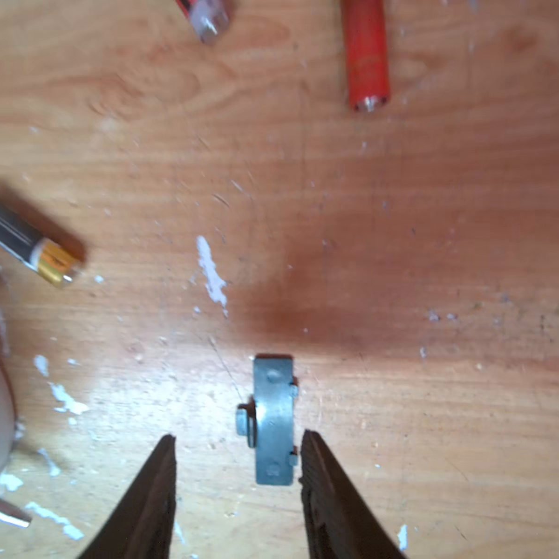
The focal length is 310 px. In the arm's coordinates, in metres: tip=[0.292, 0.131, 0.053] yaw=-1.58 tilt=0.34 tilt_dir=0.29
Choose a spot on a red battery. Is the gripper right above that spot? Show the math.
Red battery: at (374, 90)
Going straight down, the gripper lands at: (253, 385)
Offset right in the image ~ 0.040 m
Offset up in the image ~ 0.106 m
Image right, in the arm's axes = (cos(yaw), sin(yaw)) = (cos(-1.58), sin(-1.58)) = (-0.009, -1.000)
Image up, in the arm's axes = (-sin(yaw), cos(yaw)) = (1.000, -0.009)
Move = offset right * image right + offset up * image up = 0.040 * (-0.009, -1.000) + 0.106 * (1.000, -0.009) = (0.106, -0.041) m
Goal = tip + move = (0.292, 0.131) + (0.106, -0.041) = (0.398, 0.090) m
Distance to move = sqrt(0.106**2 + (-0.041)**2) = 0.114 m
Lined up (within 0.02 m)? 0.114 >= 0.02, so no
